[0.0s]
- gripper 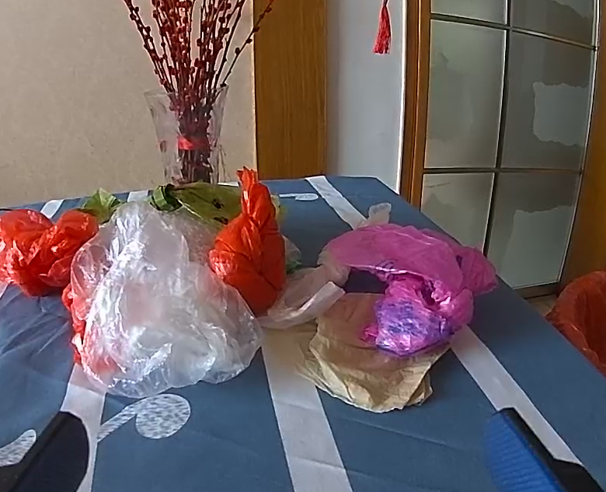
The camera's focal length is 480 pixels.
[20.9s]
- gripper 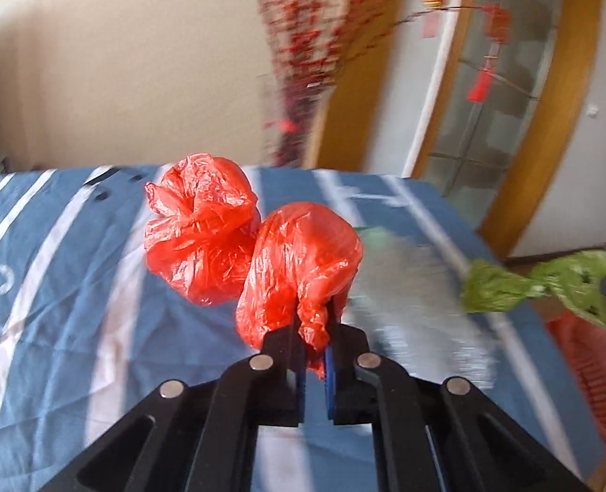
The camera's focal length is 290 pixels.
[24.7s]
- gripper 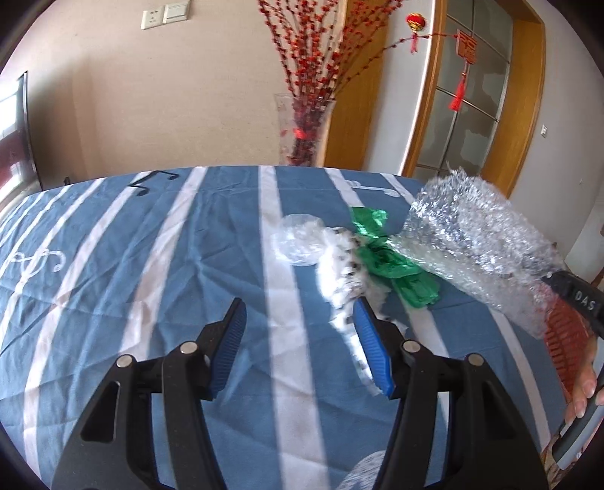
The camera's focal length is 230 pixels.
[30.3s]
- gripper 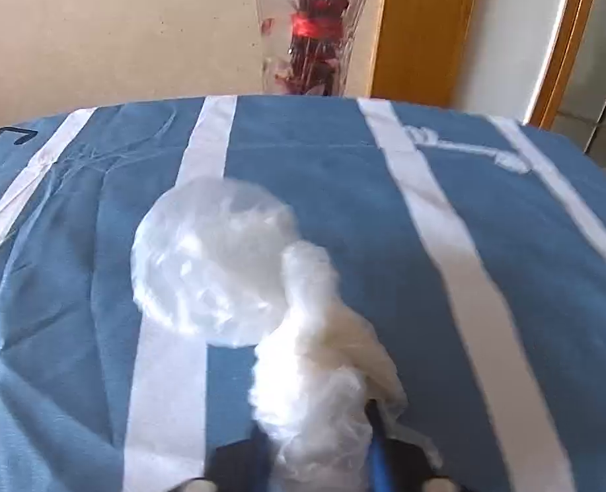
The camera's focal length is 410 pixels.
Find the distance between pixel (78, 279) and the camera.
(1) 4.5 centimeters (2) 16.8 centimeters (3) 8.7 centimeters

(2)

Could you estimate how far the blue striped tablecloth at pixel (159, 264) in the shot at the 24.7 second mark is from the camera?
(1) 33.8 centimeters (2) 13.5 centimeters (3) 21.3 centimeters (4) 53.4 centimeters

(3)

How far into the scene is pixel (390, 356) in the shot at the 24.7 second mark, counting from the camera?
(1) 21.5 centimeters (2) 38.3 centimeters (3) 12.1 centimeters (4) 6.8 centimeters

(4)

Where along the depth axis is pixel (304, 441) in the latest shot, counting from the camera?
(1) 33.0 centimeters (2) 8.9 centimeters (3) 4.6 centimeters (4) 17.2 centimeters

(2)

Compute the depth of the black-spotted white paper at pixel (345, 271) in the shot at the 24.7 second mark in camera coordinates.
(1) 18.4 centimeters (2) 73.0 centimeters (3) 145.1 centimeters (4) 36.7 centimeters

(1)

